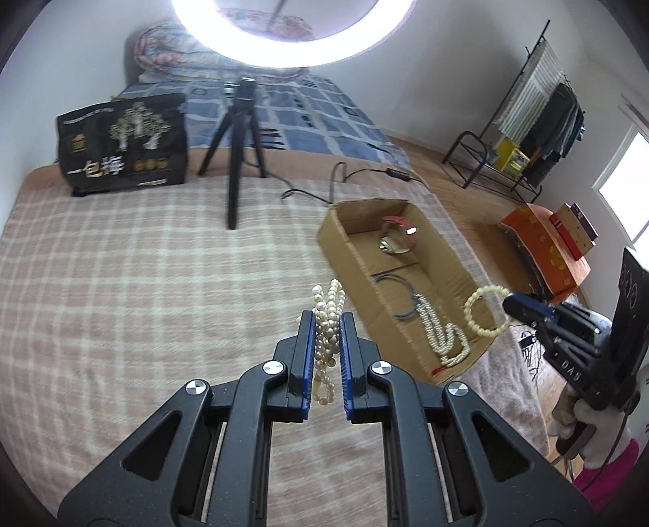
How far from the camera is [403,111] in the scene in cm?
156.1

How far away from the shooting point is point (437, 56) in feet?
3.893

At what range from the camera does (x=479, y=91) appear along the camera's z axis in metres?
1.432

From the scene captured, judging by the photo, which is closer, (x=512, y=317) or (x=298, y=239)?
(x=512, y=317)

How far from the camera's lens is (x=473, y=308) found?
0.323 meters

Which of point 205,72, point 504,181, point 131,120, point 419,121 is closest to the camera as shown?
point 131,120

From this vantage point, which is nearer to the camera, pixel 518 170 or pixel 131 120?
pixel 131 120

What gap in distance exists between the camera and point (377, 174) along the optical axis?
0.540 m

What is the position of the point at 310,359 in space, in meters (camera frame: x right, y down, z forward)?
(-0.005, 0.037, 0.084)

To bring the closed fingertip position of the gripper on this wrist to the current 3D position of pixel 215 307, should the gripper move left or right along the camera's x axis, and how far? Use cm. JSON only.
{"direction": "left", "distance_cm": 11.8}

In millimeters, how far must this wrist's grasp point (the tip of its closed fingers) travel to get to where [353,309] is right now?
179

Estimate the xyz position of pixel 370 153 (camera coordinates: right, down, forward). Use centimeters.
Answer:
(12.4, -28.0, 64.0)

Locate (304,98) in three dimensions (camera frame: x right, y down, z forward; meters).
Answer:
(-0.077, -0.594, 0.807)

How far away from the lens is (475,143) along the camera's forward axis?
170.4 cm

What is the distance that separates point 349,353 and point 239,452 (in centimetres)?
5.4

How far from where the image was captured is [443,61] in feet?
3.998

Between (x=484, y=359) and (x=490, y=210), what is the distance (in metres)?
1.699

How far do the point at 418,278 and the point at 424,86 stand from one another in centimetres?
171.4

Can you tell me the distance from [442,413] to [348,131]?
0.786 metres

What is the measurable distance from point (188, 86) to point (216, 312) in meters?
0.861

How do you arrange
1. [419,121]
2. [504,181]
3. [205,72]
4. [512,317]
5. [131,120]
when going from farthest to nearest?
[504,181] > [419,121] > [205,72] > [131,120] > [512,317]

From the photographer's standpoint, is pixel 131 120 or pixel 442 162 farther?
pixel 442 162

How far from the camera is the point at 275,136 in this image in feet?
1.799

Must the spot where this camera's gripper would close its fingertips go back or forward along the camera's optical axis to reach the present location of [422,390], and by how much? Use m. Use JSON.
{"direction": "back", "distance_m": 0.060}

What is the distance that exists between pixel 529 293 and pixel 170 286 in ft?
5.431

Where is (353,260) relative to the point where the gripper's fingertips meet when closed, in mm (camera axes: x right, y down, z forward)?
(32, -30, 149)

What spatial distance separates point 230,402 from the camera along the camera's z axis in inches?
2.57
